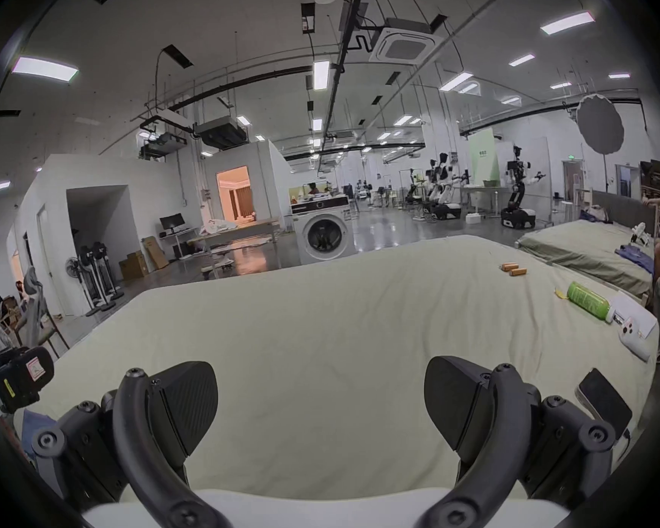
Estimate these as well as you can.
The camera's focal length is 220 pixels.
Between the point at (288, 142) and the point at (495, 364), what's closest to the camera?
The point at (495, 364)
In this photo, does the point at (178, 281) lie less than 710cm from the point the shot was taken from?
Yes
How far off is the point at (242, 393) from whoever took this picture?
Around 34.0cm
